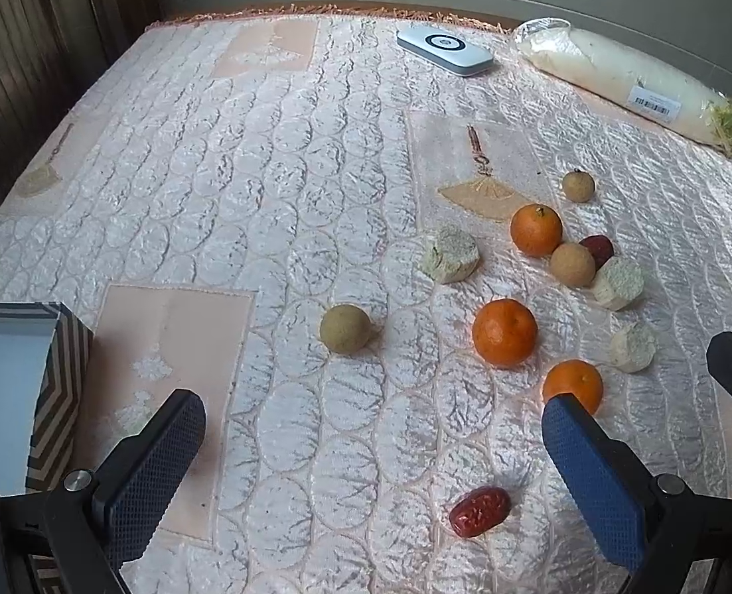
Which has the larger distance to the camera, the spot at pixel (426, 400) or the red date at (480, 511)?
Answer:
the spot at pixel (426, 400)
Given 40 cm, is the spot at pixel (653, 280) nearer the camera than that? (Y/N)
Answer:
Y
Are the camera and the bed at (279, 184) separated by more than 10 cm? (Y/N)
Answer:
Y
Which one's further back, the spot at pixel (359, 516) or the spot at pixel (197, 215)?
Answer:
the spot at pixel (197, 215)
Depth of the spot at pixel (380, 535) from the viewer?
Answer:
16.1 cm
What depth would a depth sensor at the camera report for the spot at pixel (78, 358)?
Answer:
18.3 cm
Is the spot at pixel (381, 105) more distant from the camera than 17 cm? (Y/N)
Answer:
Y
